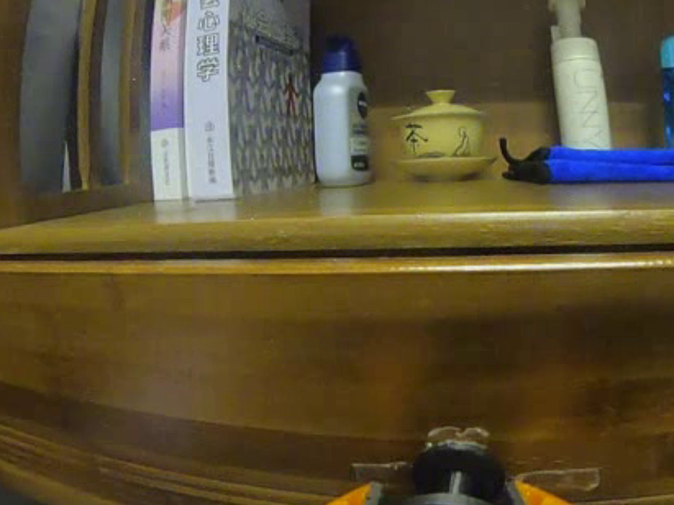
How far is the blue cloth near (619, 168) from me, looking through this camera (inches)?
12.6 inches.
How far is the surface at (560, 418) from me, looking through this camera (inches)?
5.9 inches.
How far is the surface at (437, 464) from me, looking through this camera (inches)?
5.8 inches.
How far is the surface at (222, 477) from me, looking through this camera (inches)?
7.1 inches.
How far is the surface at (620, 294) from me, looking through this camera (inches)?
5.6 inches.
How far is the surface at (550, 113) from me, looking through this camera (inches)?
18.8 inches.
